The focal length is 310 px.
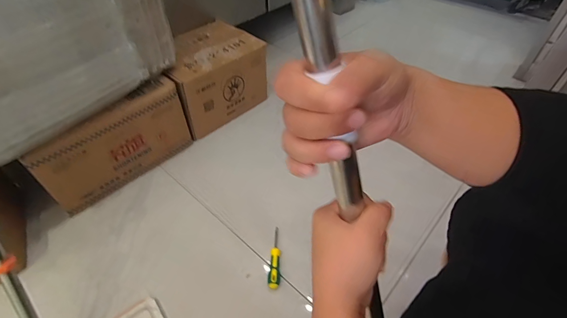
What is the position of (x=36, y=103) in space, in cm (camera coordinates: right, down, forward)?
(-49.7, -11.2, 63.2)

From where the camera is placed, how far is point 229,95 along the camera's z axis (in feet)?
3.36

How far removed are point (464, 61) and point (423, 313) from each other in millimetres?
1575

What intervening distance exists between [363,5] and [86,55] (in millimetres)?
1531

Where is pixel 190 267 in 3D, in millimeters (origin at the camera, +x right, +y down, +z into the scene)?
(-220, 256, 741)

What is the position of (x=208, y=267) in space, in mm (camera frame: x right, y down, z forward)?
(-178, 258, 745)

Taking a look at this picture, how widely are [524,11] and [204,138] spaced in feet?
6.07

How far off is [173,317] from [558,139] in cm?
71.5

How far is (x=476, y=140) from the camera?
25.2 cm

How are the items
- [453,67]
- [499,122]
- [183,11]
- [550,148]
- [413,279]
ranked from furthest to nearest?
[453,67], [183,11], [413,279], [550,148], [499,122]

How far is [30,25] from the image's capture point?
55.4cm

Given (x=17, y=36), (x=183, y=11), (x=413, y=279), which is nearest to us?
(x=17, y=36)

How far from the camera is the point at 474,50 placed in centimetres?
159.5

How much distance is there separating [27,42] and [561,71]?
3.863ft

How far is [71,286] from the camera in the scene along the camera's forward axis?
686 mm

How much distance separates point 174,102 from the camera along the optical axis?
2.905ft

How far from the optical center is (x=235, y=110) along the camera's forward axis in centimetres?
107.9

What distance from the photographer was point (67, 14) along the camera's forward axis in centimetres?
59.0

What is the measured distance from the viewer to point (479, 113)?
252 mm

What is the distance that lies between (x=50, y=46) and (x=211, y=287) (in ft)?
1.94

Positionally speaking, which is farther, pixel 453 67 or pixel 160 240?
pixel 453 67

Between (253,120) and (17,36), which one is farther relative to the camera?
(253,120)
